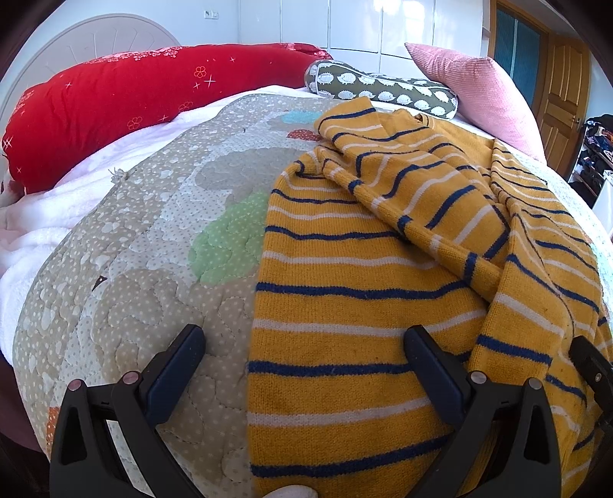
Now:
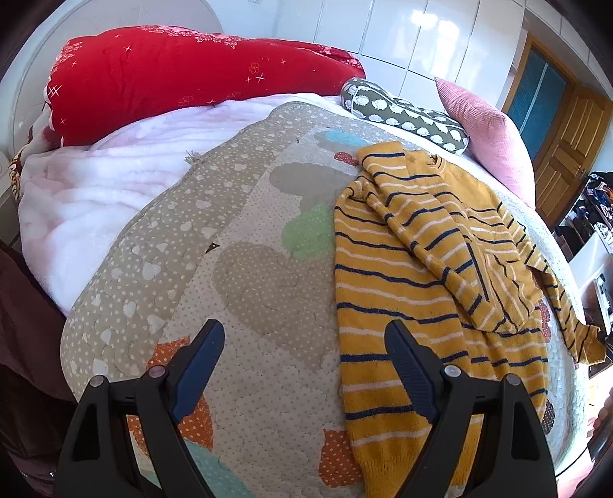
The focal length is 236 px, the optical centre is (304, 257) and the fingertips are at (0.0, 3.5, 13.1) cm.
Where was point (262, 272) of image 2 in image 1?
[146, 314]
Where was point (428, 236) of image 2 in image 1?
[428, 205]
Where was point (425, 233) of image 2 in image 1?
[421, 200]
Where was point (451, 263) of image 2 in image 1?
[476, 244]
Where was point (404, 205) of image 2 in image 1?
[381, 167]
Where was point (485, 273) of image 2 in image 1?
[529, 245]
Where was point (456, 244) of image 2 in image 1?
[476, 210]
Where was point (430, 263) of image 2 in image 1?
[439, 250]
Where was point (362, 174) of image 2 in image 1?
[320, 143]
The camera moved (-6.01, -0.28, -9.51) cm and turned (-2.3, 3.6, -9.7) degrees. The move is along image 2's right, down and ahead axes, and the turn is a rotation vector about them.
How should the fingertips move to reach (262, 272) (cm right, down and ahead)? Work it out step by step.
In image 1: (146, 314)
Lens distortion: too large to triangulate
Depth by eye ≈ 19.4 cm
Right of the camera = (x − centre x) × depth ÷ focal length = (262 − 304) × 19.4 ÷ 236 = -3.5 cm
Down from the camera = (y − centre y) × depth ÷ focal length = (272 − 257) × 19.4 ÷ 236 = 1.2 cm
Offset = (right, down, depth) − fingertips = (-3.5, 1.2, 19.4) − (0.0, 3.5, 13.1) = (-3.5, -2.3, 6.3) cm
Is that point where the fingertips would close? no
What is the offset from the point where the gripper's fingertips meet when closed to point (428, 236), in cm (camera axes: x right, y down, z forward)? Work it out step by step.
In image 1: (428, 205)
Lens distortion: noticeable, but triangulation still works here
With the camera's turn undone = (428, 205) rotated by (2.3, -3.6, 9.7) degrees = (418, 217)
Parallax in y = 217 − 236 = -19 px
Pixels from centre = 217 − 257 = -40 px
Depth = (focal length × move down − pixels from centre × move ahead) ÷ parallax = (236 × (-0.28) − (-40) × (-9.51)) ÷ (-19) = (-66.08 − 380.4) ÷ (-19) = -446.48 ÷ (-19) = 23.5 cm
Right of the camera ≈ 13.8 cm
Down from the camera ≈ -2.3 cm
Offset = (right, down, depth) − fingertips = (13.8, -2.3, 23.5) − (0.0, 3.5, 13.1) = (13.8, -5.8, 10.4) cm
Is that point where the fingertips would close? no
